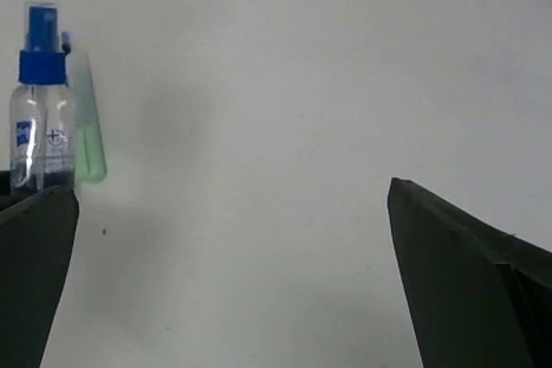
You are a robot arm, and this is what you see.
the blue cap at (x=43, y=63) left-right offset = 97 millimetres to the left
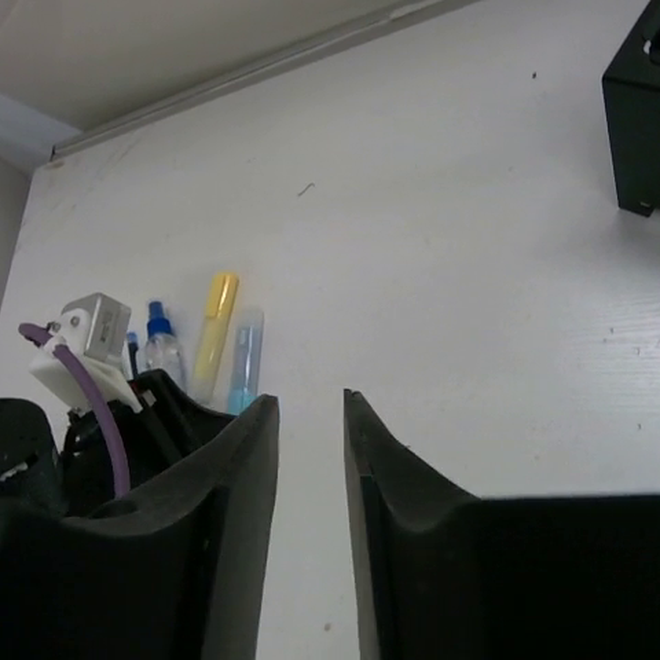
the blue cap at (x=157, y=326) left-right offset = 155 millimetres to the left
